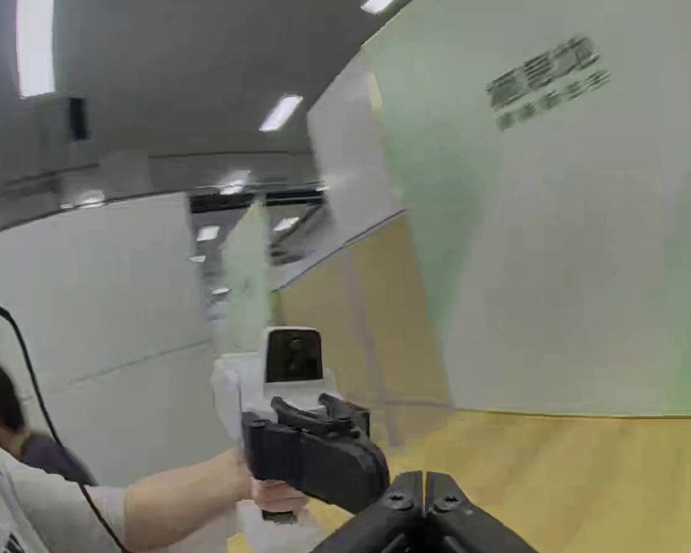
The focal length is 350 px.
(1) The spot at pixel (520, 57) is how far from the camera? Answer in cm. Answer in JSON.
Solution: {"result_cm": 71.3}
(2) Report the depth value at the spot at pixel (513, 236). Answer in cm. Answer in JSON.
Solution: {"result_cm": 80.4}
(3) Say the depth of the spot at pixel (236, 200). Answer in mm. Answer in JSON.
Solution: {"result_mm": 6379}
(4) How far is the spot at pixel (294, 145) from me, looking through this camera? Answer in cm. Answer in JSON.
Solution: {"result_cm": 735.8}
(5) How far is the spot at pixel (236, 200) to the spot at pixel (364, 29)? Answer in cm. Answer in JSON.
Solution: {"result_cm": 362.3}
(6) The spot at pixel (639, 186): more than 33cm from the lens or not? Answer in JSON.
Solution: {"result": true}
